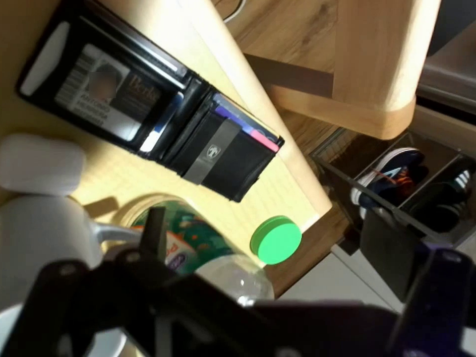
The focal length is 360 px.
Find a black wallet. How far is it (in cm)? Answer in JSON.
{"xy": [100, 77], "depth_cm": 26.0}
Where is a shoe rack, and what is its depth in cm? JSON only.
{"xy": [347, 156], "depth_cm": 157.1}
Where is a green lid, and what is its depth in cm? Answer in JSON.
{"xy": [277, 236], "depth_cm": 41.4}
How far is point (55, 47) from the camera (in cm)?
24.1
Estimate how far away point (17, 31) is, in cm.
23.4
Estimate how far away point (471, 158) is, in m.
1.168
